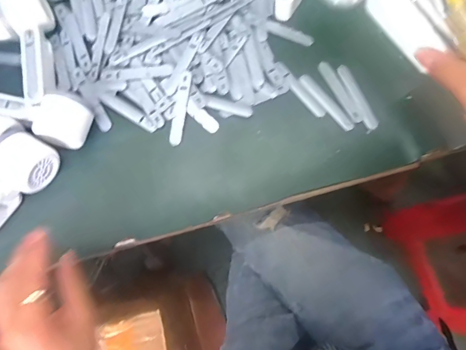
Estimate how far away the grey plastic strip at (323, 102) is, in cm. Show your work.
Edge pixels: (301, 76), (352, 129)
Physical span ~ 9.6 cm
Apparent span = sqrt((352 - 301)**2 + (129 - 76)**2) = 74 px
Focal length ~ 350 px
Distance from the camera = focal length * physical span / apparent span = 350 * 9.6 / 74 = 45.4 cm
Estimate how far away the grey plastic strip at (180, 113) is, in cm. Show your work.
Edge pixels: (187, 71), (173, 146)
Physical span ~ 9.9 cm
Apparent span = sqrt((187 - 173)**2 + (146 - 71)**2) = 76 px
Distance from the camera = focal length * physical span / apparent span = 350 * 9.9 / 76 = 45.6 cm
